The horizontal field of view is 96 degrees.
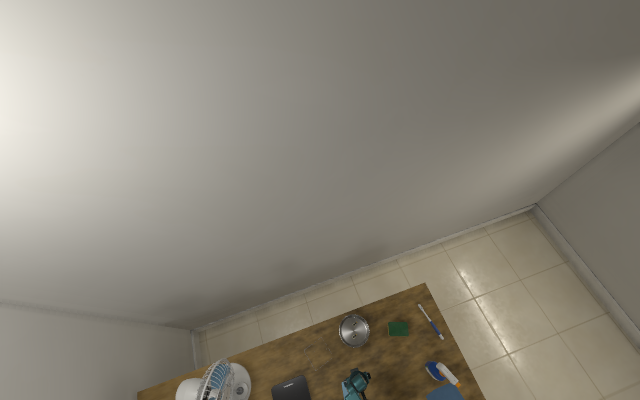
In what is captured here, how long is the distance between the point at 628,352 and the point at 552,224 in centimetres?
93.7

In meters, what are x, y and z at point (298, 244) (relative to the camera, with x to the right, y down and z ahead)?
(-0.105, 0.218, 1.408)

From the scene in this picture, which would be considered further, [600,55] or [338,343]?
[338,343]

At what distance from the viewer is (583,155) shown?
5.677ft

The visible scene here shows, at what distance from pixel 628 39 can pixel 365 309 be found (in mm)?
1420

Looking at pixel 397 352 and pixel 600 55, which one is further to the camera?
pixel 397 352

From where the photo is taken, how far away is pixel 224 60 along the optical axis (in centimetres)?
52.5

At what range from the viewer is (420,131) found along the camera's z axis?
3.057 feet

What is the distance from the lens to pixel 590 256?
2.086 meters

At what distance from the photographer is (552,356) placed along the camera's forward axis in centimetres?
196.8

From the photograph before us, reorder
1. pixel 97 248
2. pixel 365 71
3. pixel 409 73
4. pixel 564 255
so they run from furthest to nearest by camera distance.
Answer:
pixel 564 255
pixel 97 248
pixel 409 73
pixel 365 71

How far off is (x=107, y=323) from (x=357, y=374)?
1.198 meters

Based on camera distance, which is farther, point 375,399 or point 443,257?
point 443,257

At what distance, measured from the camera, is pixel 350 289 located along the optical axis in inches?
89.65

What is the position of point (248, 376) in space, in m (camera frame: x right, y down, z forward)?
(-0.344, 0.848, 1.381)

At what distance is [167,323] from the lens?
70.61 inches

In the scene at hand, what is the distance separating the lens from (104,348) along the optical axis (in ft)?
4.296

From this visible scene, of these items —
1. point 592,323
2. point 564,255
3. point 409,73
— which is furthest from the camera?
point 564,255

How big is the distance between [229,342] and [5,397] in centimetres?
139.3

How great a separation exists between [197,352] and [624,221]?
9.756 feet

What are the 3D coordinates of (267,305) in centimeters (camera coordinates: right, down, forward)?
(-40.7, 81.7, 222.6)

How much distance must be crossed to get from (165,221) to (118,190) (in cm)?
19.7

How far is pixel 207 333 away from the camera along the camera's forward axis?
7.232 feet
